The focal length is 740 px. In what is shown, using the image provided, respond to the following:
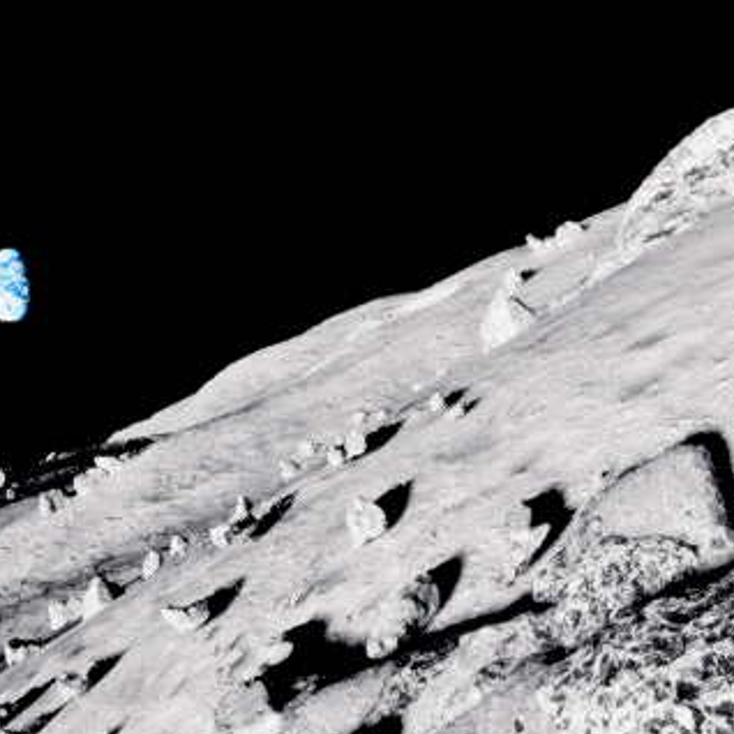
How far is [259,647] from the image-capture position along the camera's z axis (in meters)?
7.64

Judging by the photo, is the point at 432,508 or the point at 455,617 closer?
the point at 455,617

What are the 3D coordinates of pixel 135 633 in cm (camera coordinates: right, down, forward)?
(-292, 345, 1092)

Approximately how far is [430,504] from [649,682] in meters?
4.56

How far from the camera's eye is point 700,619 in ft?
11.5

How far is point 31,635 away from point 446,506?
3879 cm

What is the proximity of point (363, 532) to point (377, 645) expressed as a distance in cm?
230

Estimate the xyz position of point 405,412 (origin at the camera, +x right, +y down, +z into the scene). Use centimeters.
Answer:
(75, 73, 1283)

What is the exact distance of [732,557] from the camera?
409 centimetres

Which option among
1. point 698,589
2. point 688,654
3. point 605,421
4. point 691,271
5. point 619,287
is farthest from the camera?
point 619,287

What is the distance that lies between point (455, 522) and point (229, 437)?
75.2 m

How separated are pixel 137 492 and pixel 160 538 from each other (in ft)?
73.2

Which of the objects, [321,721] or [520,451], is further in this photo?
[520,451]

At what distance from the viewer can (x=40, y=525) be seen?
8667cm

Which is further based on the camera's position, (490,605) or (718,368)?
(718,368)

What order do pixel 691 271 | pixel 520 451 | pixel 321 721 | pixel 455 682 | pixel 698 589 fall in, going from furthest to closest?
pixel 691 271, pixel 520 451, pixel 321 721, pixel 455 682, pixel 698 589

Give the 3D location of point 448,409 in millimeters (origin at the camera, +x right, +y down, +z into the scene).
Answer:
(1253, 586, 10709)

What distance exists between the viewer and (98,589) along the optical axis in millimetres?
30403

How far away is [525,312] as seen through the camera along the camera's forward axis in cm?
2815

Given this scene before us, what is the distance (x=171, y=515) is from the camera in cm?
6409

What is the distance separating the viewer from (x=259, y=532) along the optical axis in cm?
1155

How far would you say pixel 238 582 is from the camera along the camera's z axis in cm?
971

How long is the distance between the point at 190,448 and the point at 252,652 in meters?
76.8
